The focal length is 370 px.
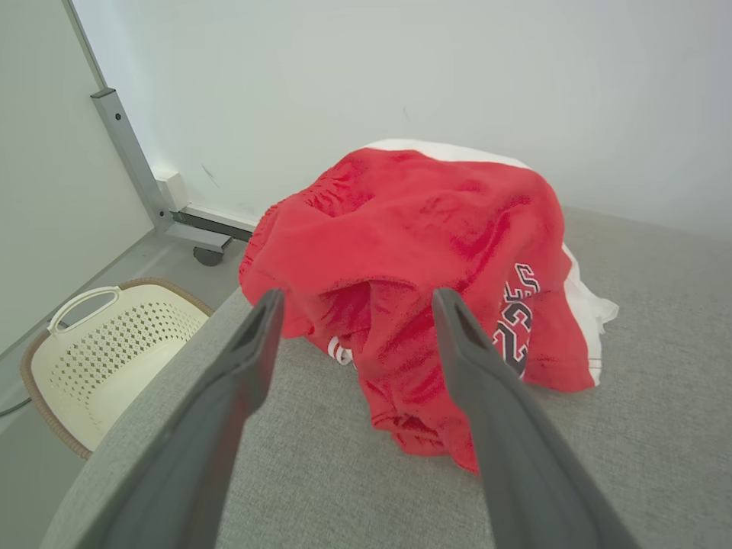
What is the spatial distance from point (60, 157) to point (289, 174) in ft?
1.31

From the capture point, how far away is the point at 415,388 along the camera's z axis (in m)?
0.18

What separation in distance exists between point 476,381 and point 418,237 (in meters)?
0.12

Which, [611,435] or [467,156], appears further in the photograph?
[467,156]

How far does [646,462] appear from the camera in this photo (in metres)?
0.20

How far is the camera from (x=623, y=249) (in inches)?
13.41

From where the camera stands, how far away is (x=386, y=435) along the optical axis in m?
0.22

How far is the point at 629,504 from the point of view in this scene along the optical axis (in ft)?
0.61

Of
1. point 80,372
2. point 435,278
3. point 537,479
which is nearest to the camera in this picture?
point 537,479

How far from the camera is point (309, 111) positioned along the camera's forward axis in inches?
24.82

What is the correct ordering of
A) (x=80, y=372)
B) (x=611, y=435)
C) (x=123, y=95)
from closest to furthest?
(x=611, y=435), (x=80, y=372), (x=123, y=95)

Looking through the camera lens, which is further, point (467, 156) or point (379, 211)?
point (467, 156)

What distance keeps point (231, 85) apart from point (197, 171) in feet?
0.80

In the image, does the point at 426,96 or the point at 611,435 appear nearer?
the point at 611,435

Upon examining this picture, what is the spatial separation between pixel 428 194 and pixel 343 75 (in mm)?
450

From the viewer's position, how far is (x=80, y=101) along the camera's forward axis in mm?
627

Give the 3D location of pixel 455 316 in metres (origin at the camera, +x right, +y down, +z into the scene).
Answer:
(0.023, 0.011, 0.095)

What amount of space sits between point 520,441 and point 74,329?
0.71m

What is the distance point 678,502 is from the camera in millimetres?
185

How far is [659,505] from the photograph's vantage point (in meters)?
0.18

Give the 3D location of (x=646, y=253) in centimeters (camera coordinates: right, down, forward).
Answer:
(25.4, -1.9, 33.7)

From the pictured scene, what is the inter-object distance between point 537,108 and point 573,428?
0.43 metres

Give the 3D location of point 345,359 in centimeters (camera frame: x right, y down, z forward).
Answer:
(-1.3, 5.6, 24.0)
